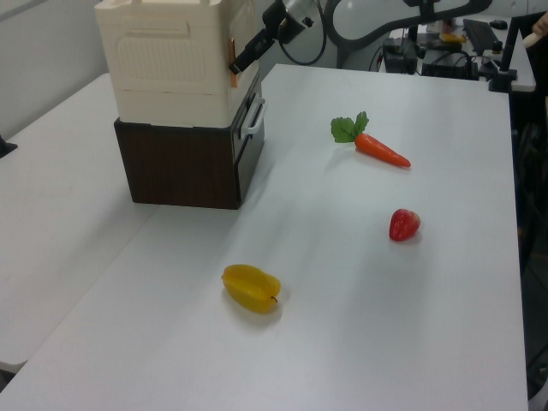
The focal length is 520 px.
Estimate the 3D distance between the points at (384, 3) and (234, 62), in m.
0.343
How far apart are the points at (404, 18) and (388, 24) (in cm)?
2.6
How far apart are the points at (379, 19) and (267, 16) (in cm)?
24.2
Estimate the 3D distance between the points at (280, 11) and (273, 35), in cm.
4.5
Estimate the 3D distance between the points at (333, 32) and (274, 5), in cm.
17.4
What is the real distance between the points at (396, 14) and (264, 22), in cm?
26.9
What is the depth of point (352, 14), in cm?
82.8
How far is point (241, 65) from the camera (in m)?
1.041
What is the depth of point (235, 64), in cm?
104.3
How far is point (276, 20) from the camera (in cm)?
96.9
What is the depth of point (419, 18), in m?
0.819
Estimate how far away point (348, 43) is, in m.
0.858
